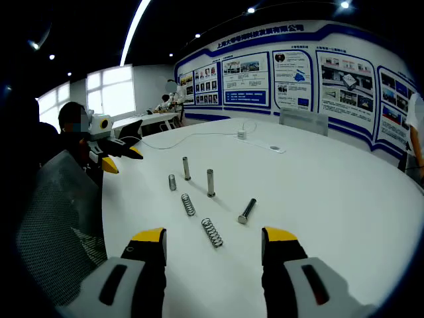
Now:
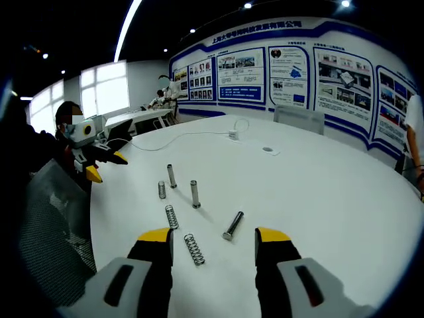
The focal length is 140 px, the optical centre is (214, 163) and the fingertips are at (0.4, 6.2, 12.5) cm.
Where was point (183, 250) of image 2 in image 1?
[200, 234]
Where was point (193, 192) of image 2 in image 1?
[209, 182]
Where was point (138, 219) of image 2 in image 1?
[150, 210]
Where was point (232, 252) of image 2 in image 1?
[247, 235]
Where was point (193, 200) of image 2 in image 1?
[208, 189]
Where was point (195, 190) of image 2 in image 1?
[211, 180]
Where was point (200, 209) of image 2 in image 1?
[215, 198]
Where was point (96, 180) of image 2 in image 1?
[112, 171]
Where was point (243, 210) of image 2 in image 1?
[255, 198]
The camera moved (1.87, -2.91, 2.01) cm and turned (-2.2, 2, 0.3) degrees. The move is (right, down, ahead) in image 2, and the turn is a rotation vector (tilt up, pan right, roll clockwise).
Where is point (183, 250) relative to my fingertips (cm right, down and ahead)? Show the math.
Match in image 1: (200, 234)
Lens distortion: too large to triangulate
Depth: about 18.1 cm
Right of the camera: about -4.8 cm
Down from the camera: about 13.2 cm
Offset = (right, down, depth) - fingertips = (-4.8, 13.2, 18.1) - (0.4, 6.2, 12.5) = (-5.2, 7.0, 5.6) cm
Between the fingers? no
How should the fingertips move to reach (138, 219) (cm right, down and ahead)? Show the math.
Match in image 1: (150, 210)
Lens distortion: too large to triangulate
Depth: about 22.8 cm
Right of the camera: about -14.9 cm
Down from the camera: about 10.9 cm
Offset = (right, down, depth) - fingertips = (-14.9, 10.9, 22.8) - (0.4, 6.2, 12.5) = (-15.3, 4.7, 10.3) cm
Between the fingers? no
